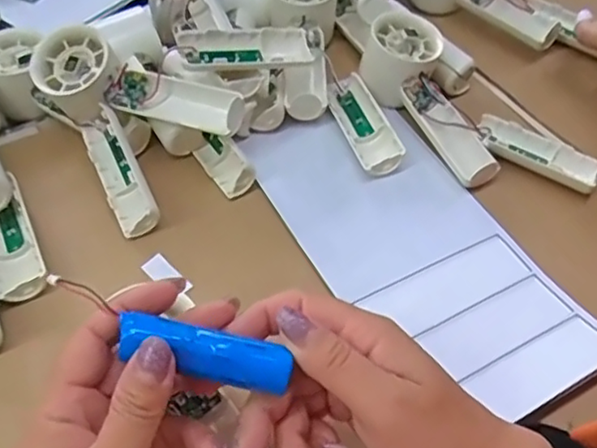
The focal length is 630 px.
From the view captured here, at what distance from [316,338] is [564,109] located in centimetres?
38.4

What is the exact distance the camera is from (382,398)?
0.849 ft

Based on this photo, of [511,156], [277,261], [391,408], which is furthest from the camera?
[511,156]

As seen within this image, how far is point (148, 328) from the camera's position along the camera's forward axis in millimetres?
259

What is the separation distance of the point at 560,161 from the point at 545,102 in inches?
4.06

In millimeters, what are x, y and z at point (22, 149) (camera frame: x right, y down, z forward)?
(-210, -56, 477)

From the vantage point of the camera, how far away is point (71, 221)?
438 millimetres

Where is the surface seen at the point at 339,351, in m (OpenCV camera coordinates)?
(0.017, 0.054, 0.266)

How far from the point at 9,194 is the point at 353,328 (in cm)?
25.8

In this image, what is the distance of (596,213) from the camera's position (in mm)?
455

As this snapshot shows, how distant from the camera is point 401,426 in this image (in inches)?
10.10

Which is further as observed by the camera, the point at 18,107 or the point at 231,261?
the point at 18,107

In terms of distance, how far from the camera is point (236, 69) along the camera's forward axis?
0.448 m

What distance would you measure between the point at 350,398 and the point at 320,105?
0.268m

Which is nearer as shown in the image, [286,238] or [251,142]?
[286,238]

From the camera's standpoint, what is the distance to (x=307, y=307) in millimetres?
285

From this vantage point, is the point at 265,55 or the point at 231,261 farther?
the point at 265,55

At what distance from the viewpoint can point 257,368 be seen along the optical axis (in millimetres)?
265

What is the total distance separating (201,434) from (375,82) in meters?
0.324

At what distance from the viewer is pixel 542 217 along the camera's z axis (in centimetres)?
46.6

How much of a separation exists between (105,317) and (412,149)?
290 mm

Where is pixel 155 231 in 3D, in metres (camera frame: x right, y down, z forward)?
(-0.098, 0.005, 0.428)

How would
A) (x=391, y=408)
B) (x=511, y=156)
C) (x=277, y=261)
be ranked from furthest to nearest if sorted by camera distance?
1. (x=511, y=156)
2. (x=277, y=261)
3. (x=391, y=408)
